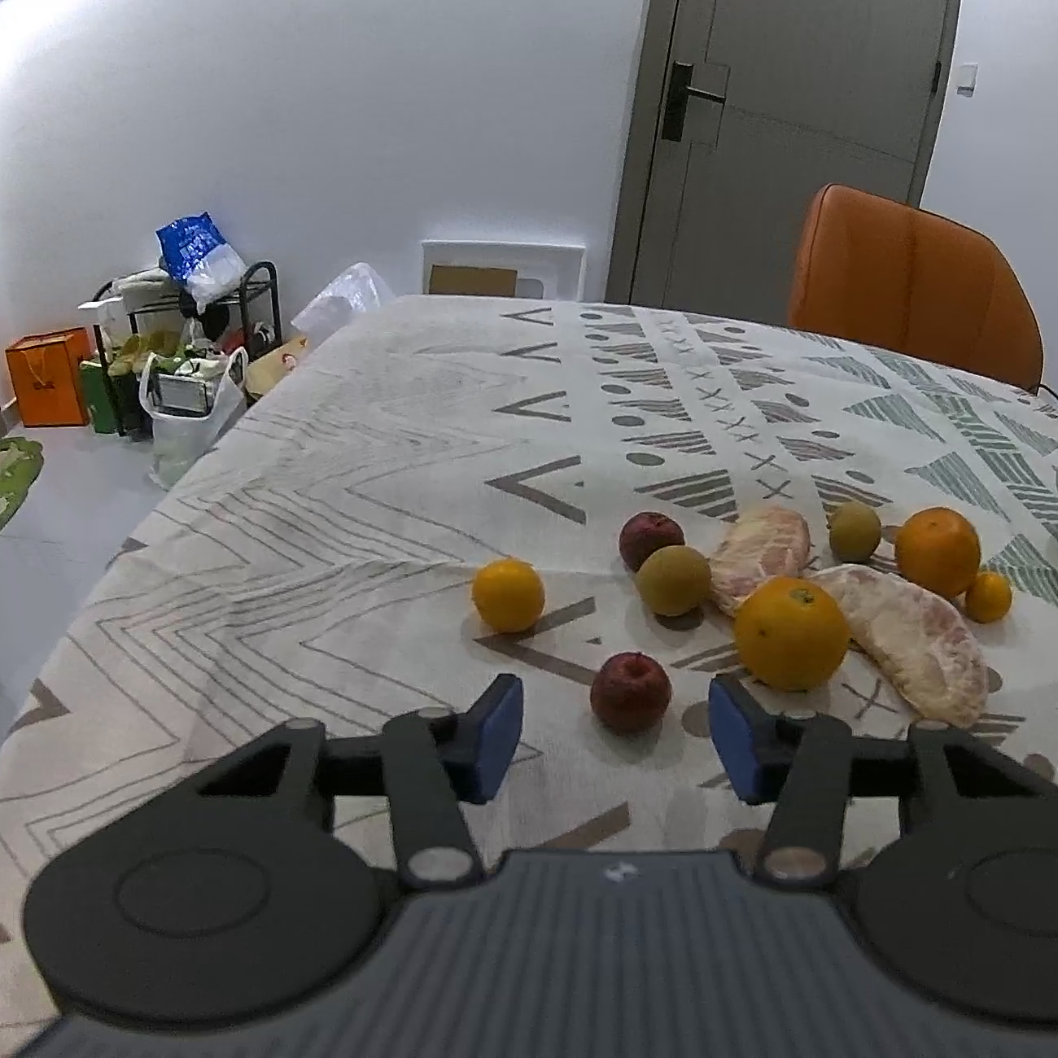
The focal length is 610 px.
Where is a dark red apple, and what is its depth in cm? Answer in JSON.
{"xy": [631, 688], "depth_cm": 17.3}
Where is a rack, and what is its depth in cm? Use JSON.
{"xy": [256, 284], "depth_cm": 139.6}
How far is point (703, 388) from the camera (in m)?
0.382
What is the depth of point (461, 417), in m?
0.311
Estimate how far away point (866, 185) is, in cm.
143.7
